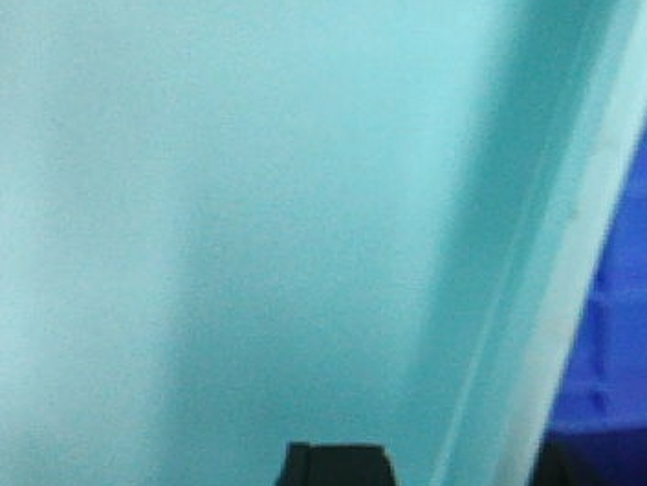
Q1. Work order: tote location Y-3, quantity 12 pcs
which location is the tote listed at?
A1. The tote is listed at location Y-3.

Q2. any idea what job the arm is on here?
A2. Unclear, maybe reaching into a container

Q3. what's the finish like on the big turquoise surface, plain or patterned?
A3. Plain and smooth, with soft shading

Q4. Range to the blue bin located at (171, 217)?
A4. 0.189m

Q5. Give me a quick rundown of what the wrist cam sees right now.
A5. A smooth, pale turquoise surface fills most of the view, with a raised rim or edge running diagonally down the right side. Beyond that edge is something deep blue, and a dark blocky shape, probably part of the gripper, pokes in at the bottom. The image is soft and blurry.

